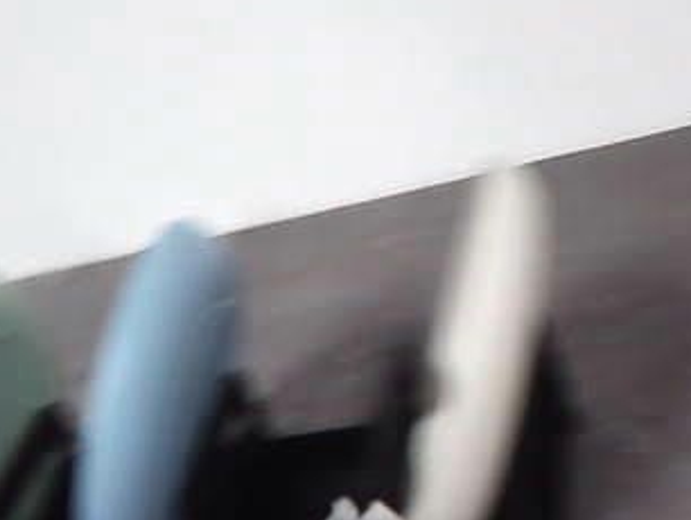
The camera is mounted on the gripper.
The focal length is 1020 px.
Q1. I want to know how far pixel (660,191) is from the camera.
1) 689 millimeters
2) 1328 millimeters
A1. 1)

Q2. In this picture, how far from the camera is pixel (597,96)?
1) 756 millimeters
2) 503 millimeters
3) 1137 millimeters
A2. 1)

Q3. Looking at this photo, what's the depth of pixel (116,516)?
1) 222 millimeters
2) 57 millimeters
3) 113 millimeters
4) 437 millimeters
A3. 4)

